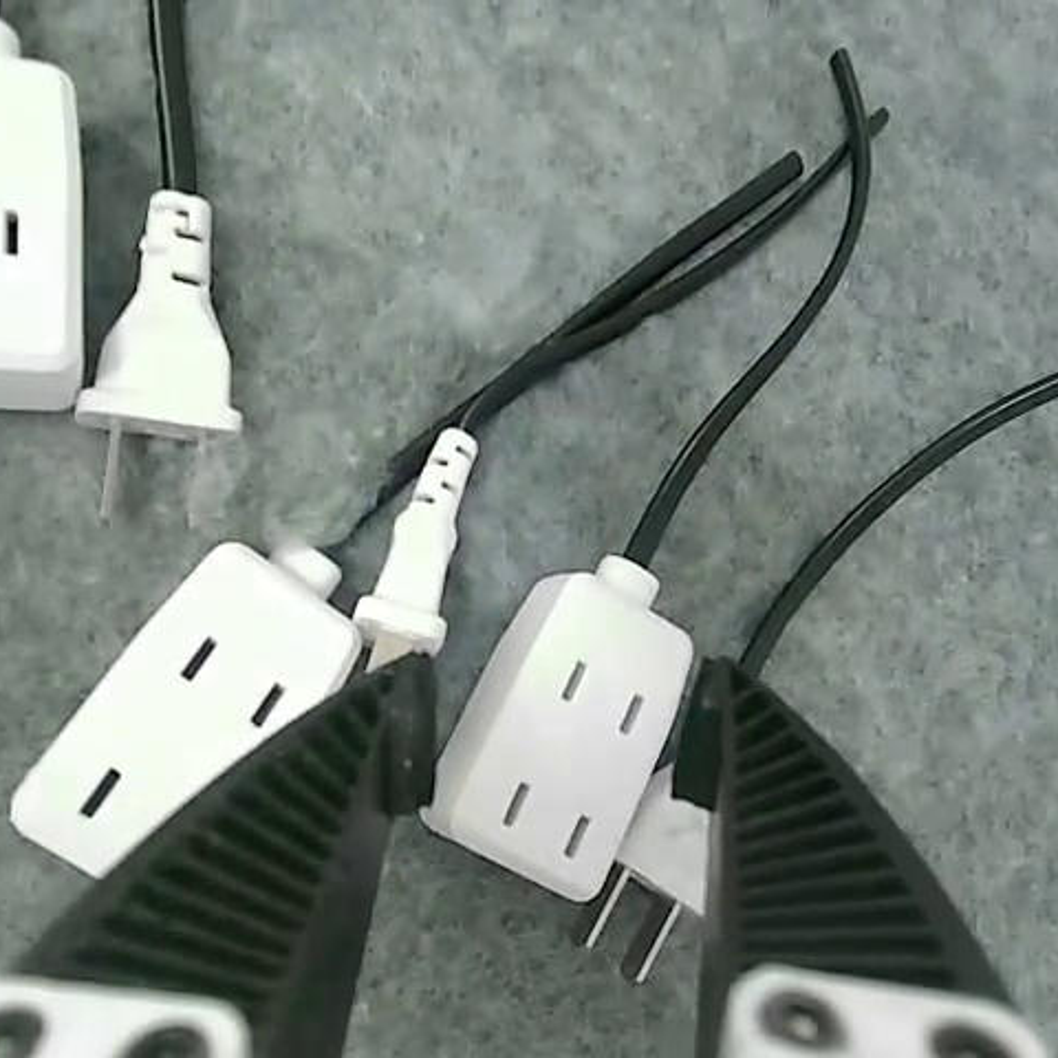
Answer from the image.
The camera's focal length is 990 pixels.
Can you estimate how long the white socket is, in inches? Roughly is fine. Roughly 2 inches.
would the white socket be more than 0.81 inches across Yes.
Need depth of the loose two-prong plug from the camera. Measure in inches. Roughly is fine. Depth: 6 inches.
